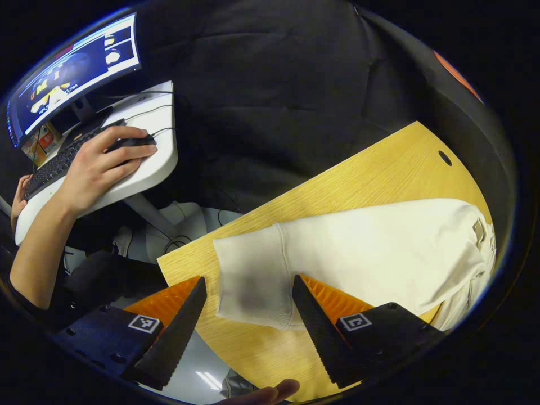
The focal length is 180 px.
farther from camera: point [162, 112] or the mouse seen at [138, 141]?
Point [162, 112].
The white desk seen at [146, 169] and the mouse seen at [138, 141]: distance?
0.059 m.
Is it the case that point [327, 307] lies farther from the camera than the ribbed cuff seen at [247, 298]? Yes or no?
No.
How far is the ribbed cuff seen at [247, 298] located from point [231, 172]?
0.796 m.
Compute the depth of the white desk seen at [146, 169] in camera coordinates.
0.187 m.
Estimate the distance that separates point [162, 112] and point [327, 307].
0.430 m.
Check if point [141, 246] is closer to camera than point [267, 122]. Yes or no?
No.
